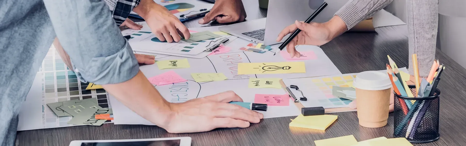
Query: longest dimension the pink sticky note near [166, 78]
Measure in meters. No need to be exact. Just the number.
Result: 0.09
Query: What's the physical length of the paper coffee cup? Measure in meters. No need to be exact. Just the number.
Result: 0.11
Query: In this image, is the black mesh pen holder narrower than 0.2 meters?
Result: yes
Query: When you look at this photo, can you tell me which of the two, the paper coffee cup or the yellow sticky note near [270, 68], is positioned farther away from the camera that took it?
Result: yellow sticky note
